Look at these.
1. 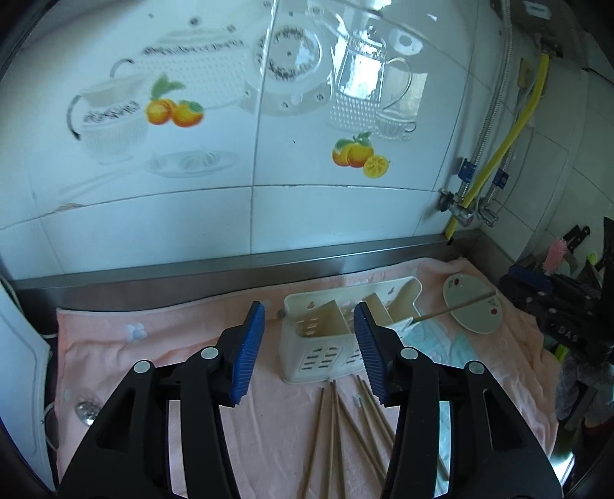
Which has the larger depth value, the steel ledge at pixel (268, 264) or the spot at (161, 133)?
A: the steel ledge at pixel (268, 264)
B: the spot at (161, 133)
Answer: A: the steel ledge at pixel (268, 264)
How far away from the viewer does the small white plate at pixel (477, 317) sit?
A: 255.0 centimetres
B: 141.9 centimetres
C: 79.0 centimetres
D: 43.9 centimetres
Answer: D: 43.9 centimetres
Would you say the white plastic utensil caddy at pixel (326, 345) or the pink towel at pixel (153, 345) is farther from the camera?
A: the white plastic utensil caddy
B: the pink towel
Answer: B: the pink towel
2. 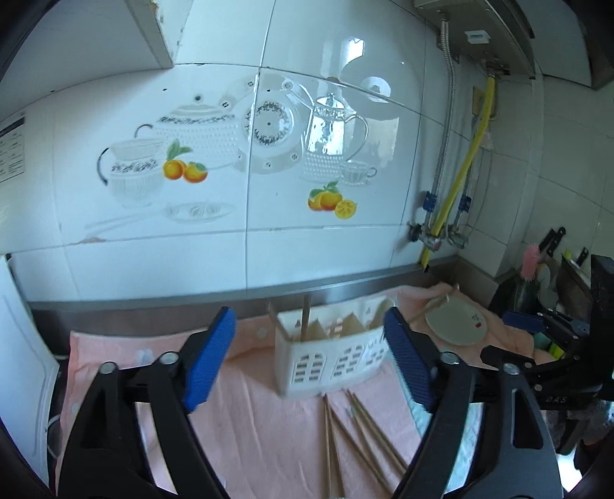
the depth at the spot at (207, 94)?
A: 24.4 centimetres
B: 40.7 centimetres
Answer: A: 24.4 centimetres
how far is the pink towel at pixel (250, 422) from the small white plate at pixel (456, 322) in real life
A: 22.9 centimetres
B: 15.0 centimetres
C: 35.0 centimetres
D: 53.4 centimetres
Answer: D: 53.4 centimetres
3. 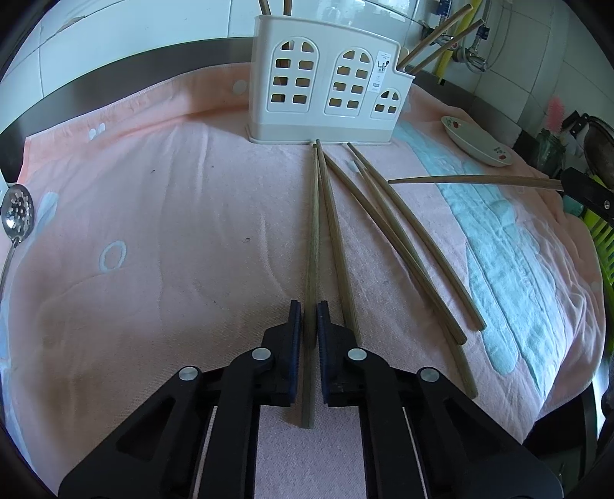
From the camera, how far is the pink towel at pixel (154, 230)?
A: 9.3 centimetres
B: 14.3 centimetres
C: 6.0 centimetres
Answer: B: 14.3 centimetres
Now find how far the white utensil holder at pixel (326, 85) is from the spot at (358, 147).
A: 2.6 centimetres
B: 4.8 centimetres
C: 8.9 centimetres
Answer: C: 8.9 centimetres
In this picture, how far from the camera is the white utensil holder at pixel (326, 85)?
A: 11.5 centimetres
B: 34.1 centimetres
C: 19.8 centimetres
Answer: C: 19.8 centimetres
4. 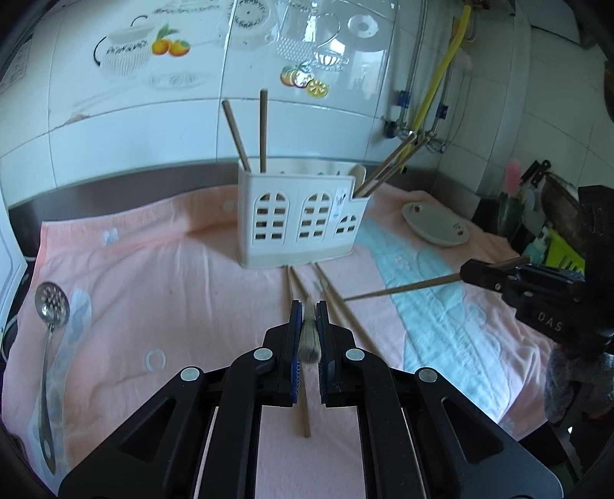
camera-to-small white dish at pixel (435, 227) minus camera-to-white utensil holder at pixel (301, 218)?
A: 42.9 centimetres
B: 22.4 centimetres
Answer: B: 22.4 centimetres
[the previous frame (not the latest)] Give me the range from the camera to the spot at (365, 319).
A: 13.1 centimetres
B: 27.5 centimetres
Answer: A: 13.1 centimetres
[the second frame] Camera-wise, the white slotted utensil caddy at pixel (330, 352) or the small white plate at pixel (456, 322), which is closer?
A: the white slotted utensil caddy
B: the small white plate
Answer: A: the white slotted utensil caddy
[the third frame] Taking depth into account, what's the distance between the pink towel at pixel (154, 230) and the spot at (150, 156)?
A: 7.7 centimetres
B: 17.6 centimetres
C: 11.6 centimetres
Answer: C: 11.6 centimetres
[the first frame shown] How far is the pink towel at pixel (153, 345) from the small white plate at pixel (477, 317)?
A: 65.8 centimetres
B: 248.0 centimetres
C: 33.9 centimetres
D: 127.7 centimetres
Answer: A: 65.8 centimetres
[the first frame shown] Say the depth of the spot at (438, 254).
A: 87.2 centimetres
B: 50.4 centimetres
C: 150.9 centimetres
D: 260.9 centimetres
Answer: B: 50.4 centimetres
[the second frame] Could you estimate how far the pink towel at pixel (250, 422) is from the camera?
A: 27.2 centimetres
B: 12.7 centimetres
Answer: A: 27.2 centimetres
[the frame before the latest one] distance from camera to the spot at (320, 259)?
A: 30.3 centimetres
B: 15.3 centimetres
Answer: B: 15.3 centimetres
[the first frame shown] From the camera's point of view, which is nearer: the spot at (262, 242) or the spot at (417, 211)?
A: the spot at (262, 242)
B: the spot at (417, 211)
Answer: A: the spot at (262, 242)
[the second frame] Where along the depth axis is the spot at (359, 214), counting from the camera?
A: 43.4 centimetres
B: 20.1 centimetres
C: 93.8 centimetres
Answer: A: 43.4 centimetres
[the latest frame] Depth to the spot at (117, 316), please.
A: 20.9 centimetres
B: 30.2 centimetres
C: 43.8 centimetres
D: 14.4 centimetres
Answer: A: 20.9 centimetres
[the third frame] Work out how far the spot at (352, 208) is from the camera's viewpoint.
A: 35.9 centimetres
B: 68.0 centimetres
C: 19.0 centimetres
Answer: C: 19.0 centimetres
